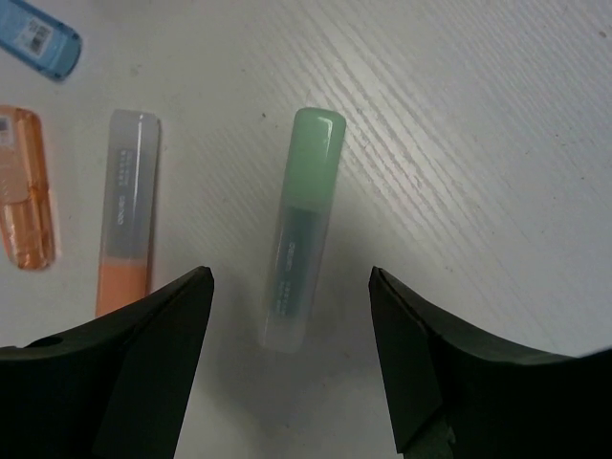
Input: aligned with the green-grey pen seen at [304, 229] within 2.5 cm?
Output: yes
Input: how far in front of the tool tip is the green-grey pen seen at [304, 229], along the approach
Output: 0.032 m
